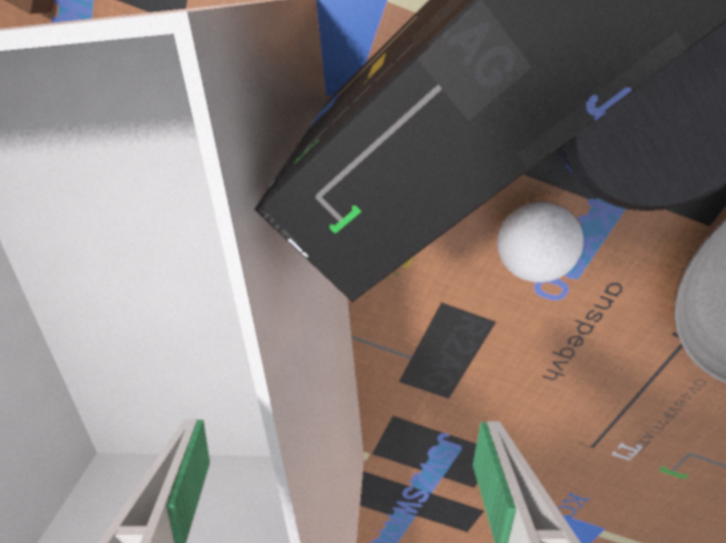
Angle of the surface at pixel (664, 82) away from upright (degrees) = 90
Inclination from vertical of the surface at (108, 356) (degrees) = 90
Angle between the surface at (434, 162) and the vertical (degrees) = 90
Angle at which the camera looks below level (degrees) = 61
